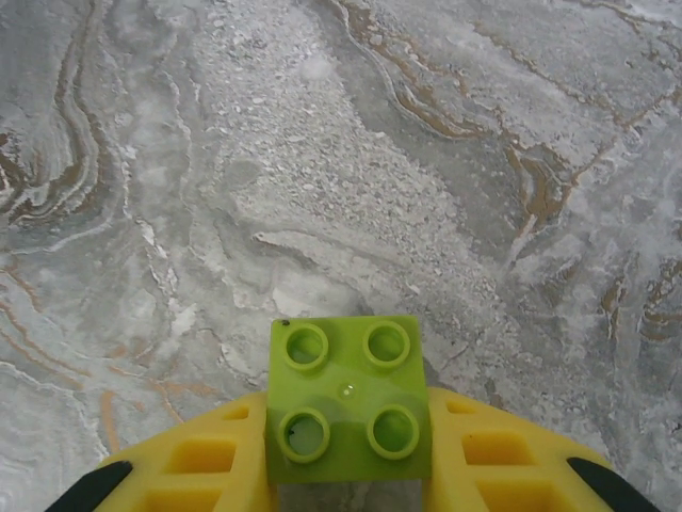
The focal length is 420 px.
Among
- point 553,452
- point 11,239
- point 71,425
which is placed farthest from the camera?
point 11,239

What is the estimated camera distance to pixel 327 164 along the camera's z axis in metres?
0.14

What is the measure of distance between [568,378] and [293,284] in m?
0.08

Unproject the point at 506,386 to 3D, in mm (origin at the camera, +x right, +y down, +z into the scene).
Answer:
(45, 36, 114)

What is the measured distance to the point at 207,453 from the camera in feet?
0.23

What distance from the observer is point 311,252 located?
0.424 ft

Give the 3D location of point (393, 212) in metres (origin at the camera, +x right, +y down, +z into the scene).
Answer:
(0.017, -0.014, 0.135)

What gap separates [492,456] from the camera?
0.07 m

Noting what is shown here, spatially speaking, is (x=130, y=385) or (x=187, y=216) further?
(x=187, y=216)

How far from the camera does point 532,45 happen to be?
0.17m

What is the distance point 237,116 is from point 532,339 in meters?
0.12

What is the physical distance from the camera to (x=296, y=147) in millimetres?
145

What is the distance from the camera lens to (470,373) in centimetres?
11.5

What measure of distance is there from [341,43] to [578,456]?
0.523 feet

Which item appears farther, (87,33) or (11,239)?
(87,33)

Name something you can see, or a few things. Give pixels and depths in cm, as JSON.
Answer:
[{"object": "lime-green brick", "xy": [346, 400], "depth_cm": 8.0}]

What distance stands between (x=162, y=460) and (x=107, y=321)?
0.224 ft

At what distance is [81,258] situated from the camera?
0.13 metres
